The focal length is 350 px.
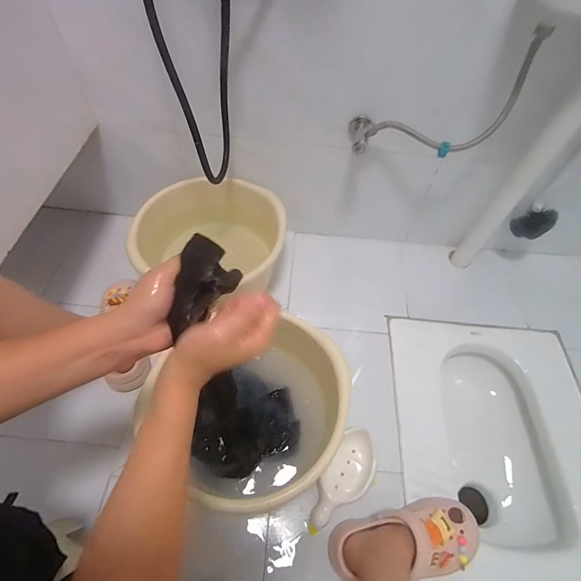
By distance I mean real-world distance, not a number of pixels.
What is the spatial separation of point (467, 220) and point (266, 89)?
1.959 ft

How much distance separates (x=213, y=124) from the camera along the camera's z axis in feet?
2.575

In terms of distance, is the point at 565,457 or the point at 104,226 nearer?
the point at 565,457

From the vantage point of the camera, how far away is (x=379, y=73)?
2.221 feet

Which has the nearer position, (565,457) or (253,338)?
(253,338)

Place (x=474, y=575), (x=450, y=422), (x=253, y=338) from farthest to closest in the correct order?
(x=450, y=422) → (x=474, y=575) → (x=253, y=338)

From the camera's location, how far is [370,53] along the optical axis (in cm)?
65.4

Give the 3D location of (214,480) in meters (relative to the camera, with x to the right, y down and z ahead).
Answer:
(-0.136, 0.339, 0.622)

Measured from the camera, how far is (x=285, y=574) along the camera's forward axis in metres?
0.589

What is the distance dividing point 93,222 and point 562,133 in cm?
118.2

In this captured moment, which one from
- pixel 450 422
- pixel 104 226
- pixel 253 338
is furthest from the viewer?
pixel 104 226

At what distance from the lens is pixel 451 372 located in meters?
0.866

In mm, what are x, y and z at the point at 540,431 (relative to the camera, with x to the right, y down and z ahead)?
(571, 322, 796)

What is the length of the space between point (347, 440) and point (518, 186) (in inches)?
27.12

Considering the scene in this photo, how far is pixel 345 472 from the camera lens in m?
0.639

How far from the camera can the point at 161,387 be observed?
0.990 ft

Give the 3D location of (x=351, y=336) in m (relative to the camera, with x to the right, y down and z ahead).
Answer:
(0.149, 0.111, 0.848)

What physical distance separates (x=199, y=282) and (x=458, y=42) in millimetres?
643

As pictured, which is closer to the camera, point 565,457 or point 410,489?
point 410,489

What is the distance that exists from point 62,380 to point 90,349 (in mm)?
37

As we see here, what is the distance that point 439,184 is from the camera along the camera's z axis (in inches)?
33.82

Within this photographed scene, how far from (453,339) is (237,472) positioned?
59.0 centimetres

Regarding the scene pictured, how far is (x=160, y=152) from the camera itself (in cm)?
88.9
